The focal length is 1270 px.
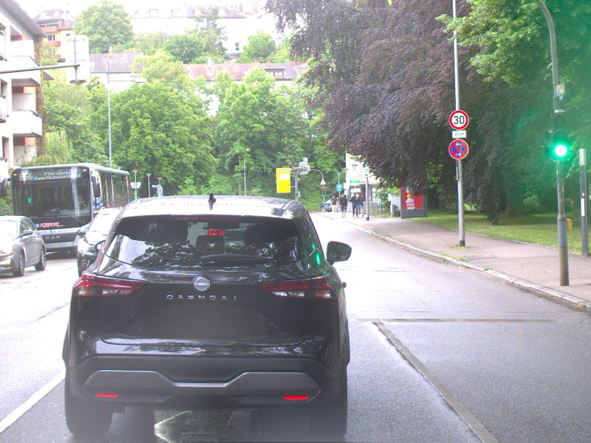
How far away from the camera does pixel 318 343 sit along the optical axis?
7.45 metres

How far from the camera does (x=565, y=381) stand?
455 inches

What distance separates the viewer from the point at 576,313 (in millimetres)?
18193

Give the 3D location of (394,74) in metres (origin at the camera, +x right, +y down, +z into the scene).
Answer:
(3.87, -5.71, 49.43)

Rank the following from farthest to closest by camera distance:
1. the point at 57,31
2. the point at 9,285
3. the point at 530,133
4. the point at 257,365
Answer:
the point at 57,31 → the point at 530,133 → the point at 9,285 → the point at 257,365

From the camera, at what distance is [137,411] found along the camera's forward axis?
7.44m

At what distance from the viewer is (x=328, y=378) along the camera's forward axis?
7.42 metres

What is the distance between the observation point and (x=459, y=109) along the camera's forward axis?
46.5 meters

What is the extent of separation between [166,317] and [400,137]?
46.7 meters

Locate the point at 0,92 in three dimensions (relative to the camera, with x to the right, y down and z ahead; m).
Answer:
(-12.09, -5.23, 51.66)

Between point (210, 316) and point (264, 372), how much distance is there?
0.45 m

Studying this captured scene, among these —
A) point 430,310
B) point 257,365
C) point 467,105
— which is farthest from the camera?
point 467,105

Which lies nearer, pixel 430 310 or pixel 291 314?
pixel 291 314

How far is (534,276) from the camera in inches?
1006

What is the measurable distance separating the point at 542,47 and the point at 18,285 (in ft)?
47.0

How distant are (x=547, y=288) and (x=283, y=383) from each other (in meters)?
15.7

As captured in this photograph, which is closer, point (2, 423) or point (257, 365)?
point (257, 365)

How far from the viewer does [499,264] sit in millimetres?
29315

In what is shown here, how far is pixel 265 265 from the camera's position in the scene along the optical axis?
24.5 feet

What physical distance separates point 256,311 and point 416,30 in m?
50.3

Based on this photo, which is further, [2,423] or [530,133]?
[530,133]

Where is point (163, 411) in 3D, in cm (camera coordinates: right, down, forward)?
(-77, 111, 743)

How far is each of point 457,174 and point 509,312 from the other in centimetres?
4709
